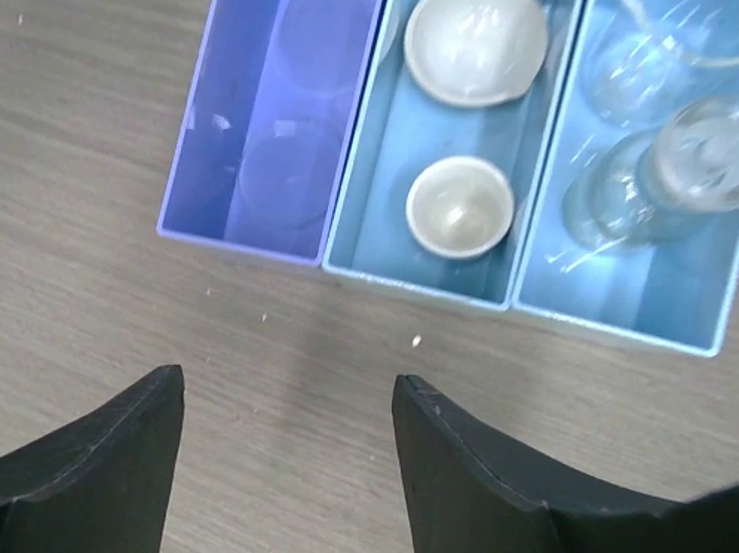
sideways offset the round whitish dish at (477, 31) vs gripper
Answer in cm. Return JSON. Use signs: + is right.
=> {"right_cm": 8.8}
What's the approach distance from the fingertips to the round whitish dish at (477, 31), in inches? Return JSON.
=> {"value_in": 7.9}
